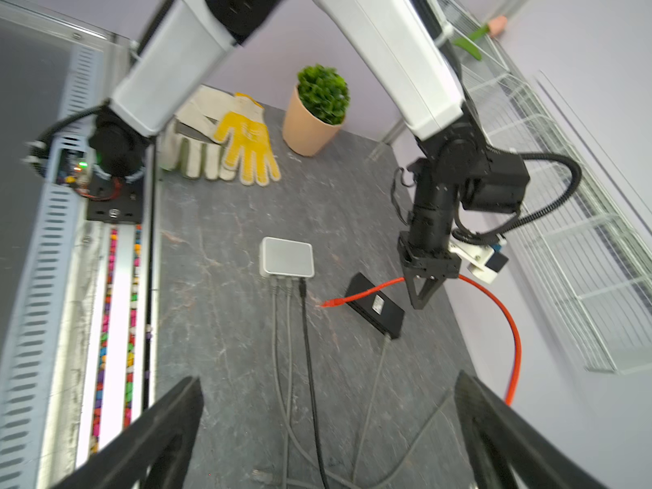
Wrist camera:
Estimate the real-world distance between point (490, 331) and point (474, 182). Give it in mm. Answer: 519 mm.
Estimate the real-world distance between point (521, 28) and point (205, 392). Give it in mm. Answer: 990 mm.
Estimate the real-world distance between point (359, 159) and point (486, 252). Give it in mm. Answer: 539 mm.
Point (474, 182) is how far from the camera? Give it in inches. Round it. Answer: 14 in.
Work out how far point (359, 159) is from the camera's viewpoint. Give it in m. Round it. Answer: 0.84 m.
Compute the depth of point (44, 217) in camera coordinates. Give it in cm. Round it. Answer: 38 cm.
